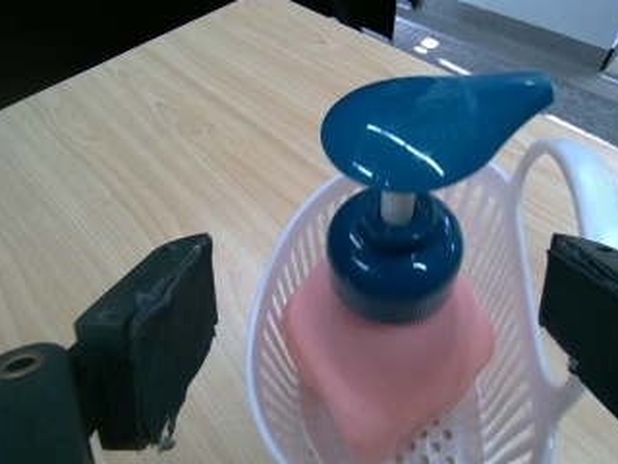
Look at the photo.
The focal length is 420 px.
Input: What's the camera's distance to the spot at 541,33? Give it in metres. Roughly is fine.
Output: 1.36 metres
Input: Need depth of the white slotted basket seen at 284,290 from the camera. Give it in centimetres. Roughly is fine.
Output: 16 centimetres
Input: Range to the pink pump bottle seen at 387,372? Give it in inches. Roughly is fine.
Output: 5 inches
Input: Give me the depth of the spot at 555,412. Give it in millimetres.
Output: 107 millimetres
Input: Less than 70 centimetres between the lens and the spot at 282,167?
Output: yep
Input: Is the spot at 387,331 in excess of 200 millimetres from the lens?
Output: nope
